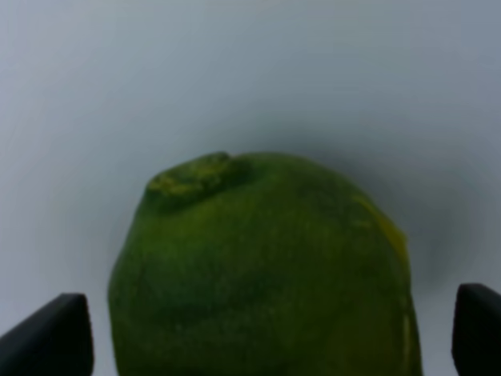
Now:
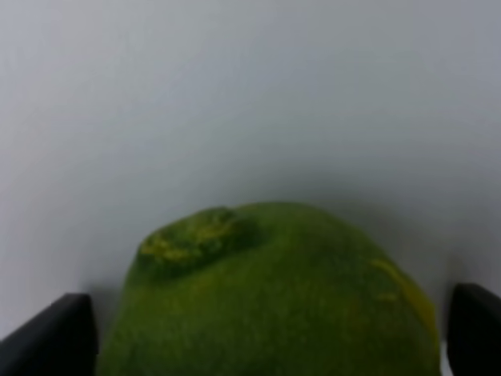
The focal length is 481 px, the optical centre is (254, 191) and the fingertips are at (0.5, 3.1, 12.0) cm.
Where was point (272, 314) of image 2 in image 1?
[263, 234]
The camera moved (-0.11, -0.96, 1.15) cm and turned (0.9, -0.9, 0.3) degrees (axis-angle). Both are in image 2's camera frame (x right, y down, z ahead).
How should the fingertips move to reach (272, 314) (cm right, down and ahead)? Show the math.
Same point in image 1: (263, 234)
Lens distortion: small
Without the rotation = (263, 234) rotated by (-0.9, 0.9, -0.3) degrees = (271, 242)
Disparity in y = 242 − 314 = -72 px
Pixels from centre = 242 − 191 = 51 px
Depth = (focal length × move down − pixels from centre × move ahead) / disparity = (481 × (-0.96) − 51 × 1.15) / (-72) = (-461.76 − 58.65) / (-72) = -520.41 / (-72) = 7.2 cm
Right of the camera = (x − centre x) × depth / focal length = (272 − 254) × 7.2 / 481 = 0.3 cm
Down from the camera = (y − centre y) × depth / focal length = (314 − 191) × 7.2 / 481 = 1.8 cm
Offset = (right, down, depth) − fingertips = (0.3, 1.8, 7.2) − (0.5, 3.1, 12.0) = (-0.2, -1.3, -4.8) cm
Between the fingers? no
